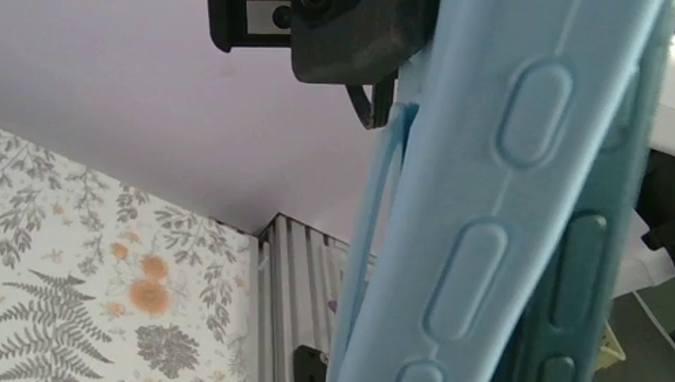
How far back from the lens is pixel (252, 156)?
roughly 728 millimetres
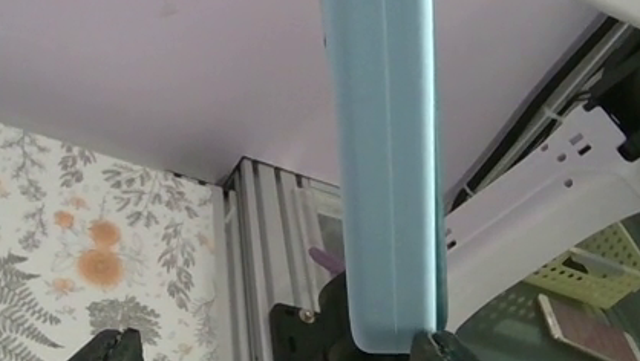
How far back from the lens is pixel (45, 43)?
roughly 647 millimetres
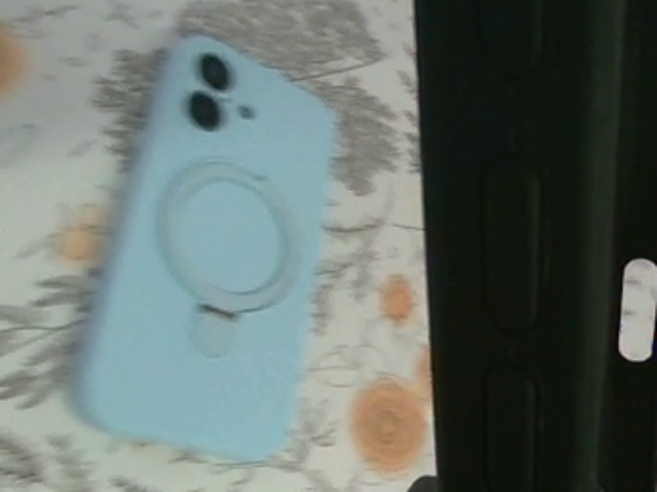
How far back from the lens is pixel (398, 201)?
roughly 385 millimetres
